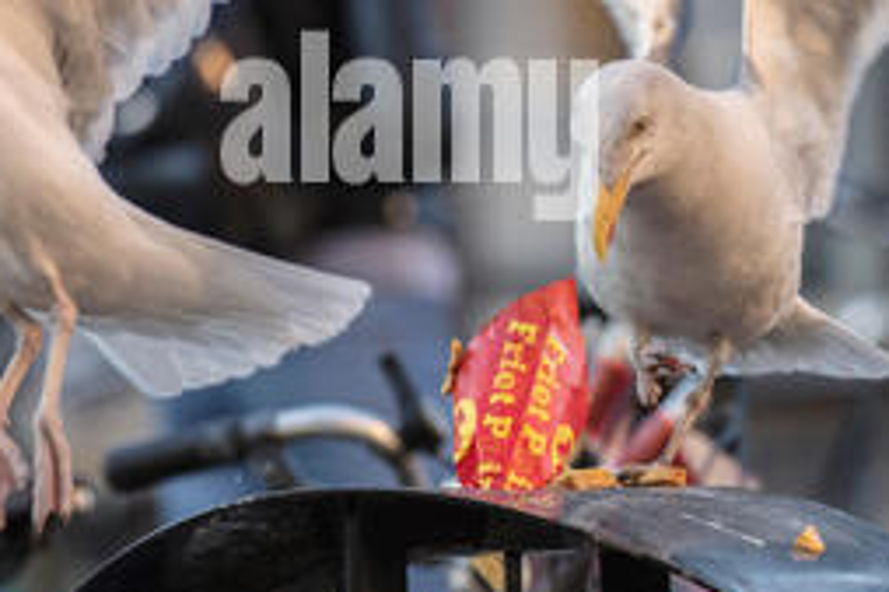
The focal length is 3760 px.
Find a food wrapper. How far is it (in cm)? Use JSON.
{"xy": [519, 394], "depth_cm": 231.5}
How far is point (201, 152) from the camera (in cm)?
291.8
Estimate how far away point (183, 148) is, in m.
2.914
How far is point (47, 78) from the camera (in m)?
2.293
